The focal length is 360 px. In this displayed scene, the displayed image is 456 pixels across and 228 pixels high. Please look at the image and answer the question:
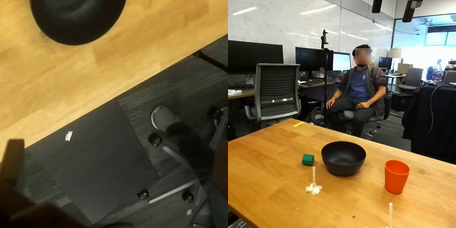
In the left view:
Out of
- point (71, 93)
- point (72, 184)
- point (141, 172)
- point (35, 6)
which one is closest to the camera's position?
point (35, 6)

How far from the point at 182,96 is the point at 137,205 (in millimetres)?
731

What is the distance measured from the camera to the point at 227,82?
204.0cm

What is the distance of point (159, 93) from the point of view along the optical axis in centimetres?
186.5

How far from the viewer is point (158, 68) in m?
0.801

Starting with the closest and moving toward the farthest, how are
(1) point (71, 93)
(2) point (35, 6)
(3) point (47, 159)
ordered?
(2) point (35, 6)
(1) point (71, 93)
(3) point (47, 159)

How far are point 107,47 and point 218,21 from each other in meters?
0.261

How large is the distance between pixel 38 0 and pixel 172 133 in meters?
1.427

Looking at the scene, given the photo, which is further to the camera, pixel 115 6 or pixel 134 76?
pixel 134 76

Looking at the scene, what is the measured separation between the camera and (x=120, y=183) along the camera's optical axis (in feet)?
4.347

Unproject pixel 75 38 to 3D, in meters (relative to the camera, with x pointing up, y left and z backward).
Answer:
(0.132, 0.068, -0.615)

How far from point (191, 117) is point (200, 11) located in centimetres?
131.9

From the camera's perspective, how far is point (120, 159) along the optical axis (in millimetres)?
1265

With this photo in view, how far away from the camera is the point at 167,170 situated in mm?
2155

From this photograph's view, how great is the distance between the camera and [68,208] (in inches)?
77.94

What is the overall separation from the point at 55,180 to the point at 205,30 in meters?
0.663

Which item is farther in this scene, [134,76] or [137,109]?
[137,109]

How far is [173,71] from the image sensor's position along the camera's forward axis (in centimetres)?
183.2

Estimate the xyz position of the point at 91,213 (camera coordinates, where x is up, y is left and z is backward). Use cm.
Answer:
(-37.2, 8.5, -133.3)

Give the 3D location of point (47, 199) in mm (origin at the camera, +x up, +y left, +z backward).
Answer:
(-459, 354, -1872)

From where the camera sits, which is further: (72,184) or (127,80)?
(72,184)

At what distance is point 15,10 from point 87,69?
0.194 m

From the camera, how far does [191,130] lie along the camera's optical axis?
6.323 ft
